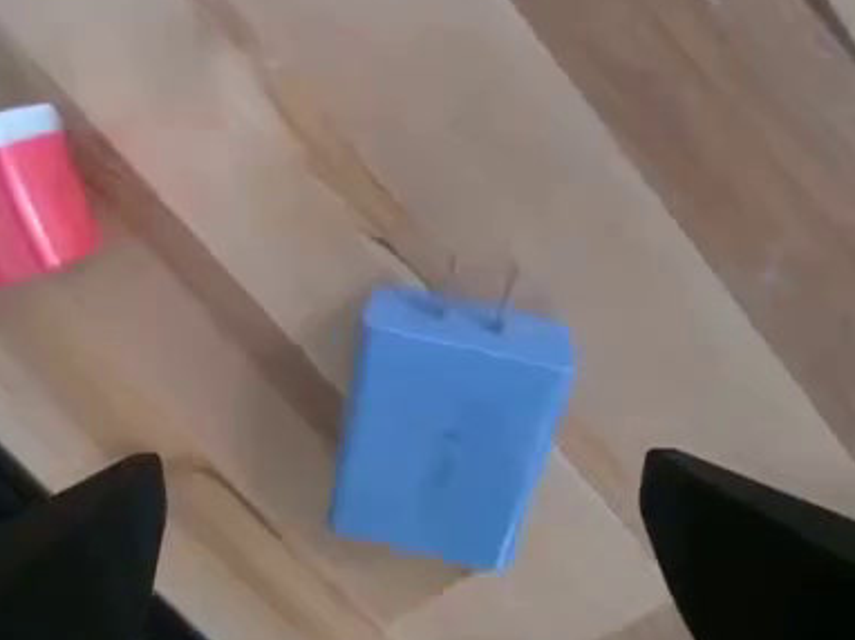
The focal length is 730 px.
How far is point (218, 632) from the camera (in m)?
0.232
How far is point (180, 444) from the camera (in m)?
0.205
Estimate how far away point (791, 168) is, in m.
0.150
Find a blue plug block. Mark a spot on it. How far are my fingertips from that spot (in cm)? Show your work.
Where the fingertips would meet: at (420, 477), depth ~ 10.9 cm
Blue plug block: at (462, 386), depth ~ 14.9 cm
Ahead = object depth - fingertip depth = 14.9 - 10.9 = 4.0 cm
Right of the fingertips ~ 1.2 cm
Down from the fingertips ~ -1.2 cm
Distance = sqrt(ahead**2 + right**2 + down**2) = sqrt(4.0**2 + 1.2**2 + (-1.2)**2) = 4.3 cm
